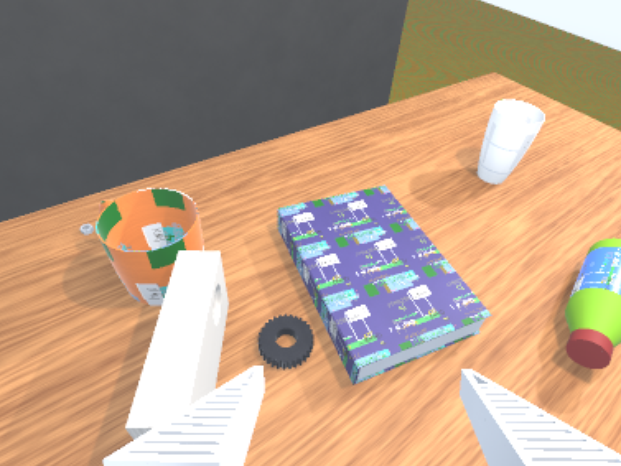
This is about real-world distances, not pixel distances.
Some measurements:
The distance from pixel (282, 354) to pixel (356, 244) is 120 mm.
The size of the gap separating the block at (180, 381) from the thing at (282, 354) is 28 mm.
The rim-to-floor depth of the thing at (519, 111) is 88 mm.
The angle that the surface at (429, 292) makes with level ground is 0 deg.
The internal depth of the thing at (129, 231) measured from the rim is 66 mm.
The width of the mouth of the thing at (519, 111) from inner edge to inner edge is 54 mm.
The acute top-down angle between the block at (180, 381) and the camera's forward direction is 3 deg.
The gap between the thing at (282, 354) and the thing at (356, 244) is 14 mm.
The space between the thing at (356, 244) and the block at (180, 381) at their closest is 68 mm.
